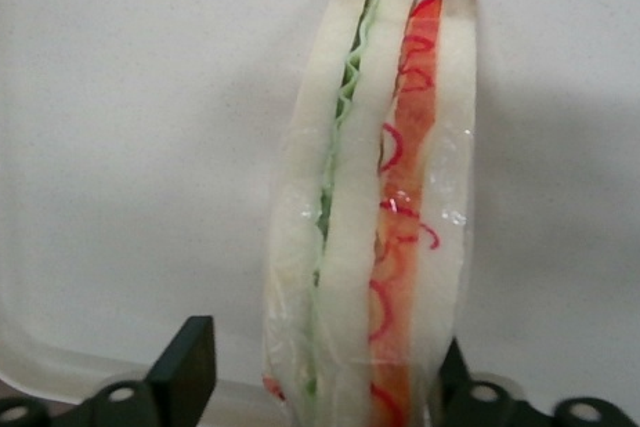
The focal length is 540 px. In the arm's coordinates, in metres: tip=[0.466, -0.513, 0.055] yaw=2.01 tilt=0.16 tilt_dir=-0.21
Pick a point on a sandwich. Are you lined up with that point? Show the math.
Sandwich: pixel (372, 242)
Going straight down, the gripper lands at: (322, 337)
Error right in the image ≈ 0.017 m
Error up in the image ≈ 0.044 m
Image right, in the arm's axes = (cos(yaw), sin(yaw)) = (cos(2.01), sin(2.01)) = (-0.425, 0.905)
Image up, in the arm's axes = (-sin(yaw), cos(yaw)) = (-0.905, -0.425)
Move = error right × image right + error up × image up = 0.017 × (-0.425, 0.905) + 0.044 × (-0.905, -0.425) = (-0.047, -0.003) m
Target = tip + move = (0.466, -0.513) + (-0.047, -0.003) = (0.419, -0.516) m
Distance to move = √((-0.047)² + (-0.003)²) = 0.047 m
Lined up (within 0.02 m)? 0.047 ≥ 0.02, so no
